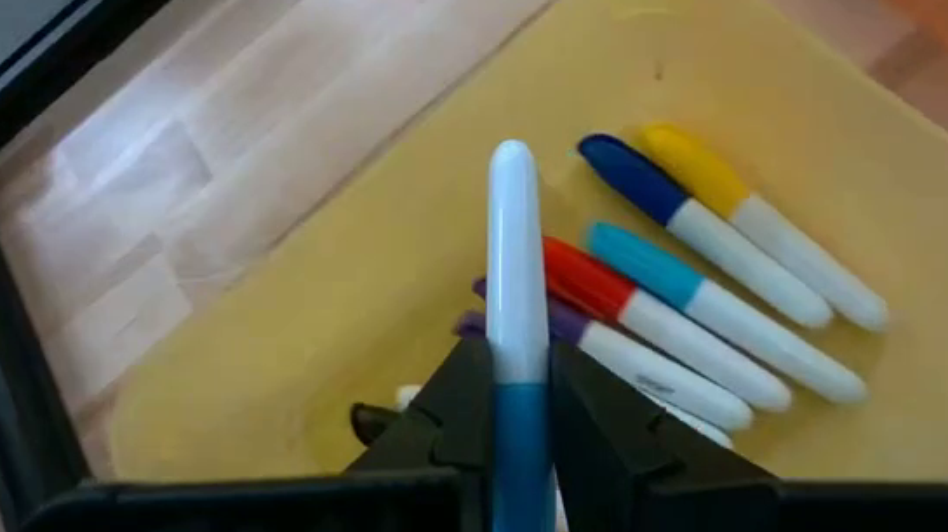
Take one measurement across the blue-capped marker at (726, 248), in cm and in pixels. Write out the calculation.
Physical span ≈ 9.0 cm
Edges: (584, 137), (824, 325)
Span in the image = √((824 - 584)² + (325 - 137)²) = 305 px
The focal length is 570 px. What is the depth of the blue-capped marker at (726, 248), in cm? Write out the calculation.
Distance from the camera = focal length · physical span / span in the image = 570 · 9.0 / 305 = 16.8 cm
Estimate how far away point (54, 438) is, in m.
0.213
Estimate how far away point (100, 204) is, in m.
0.245
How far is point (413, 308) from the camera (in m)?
0.195
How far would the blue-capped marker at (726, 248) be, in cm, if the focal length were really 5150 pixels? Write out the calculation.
Distance from the camera = focal length · physical span / span in the image = 5150 · 9.0 / 305 = 152.0 cm
